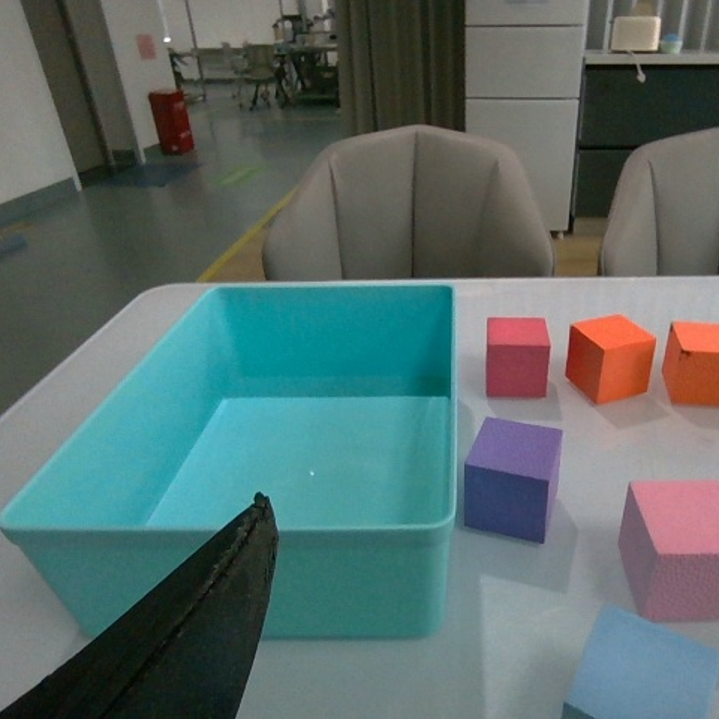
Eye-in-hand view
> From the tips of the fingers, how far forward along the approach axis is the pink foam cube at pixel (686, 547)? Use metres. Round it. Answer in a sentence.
Along the gripper's pointing direction, the pink foam cube at pixel (686, 547) lies ahead of the fingertips by 0.16 m.
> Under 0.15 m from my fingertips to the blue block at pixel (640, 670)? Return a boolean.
False
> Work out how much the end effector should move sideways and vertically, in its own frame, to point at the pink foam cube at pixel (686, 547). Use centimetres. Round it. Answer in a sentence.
The alignment correction needed for the pink foam cube at pixel (686, 547) in the end effector's frame is 13 cm to the right and 19 cm down.
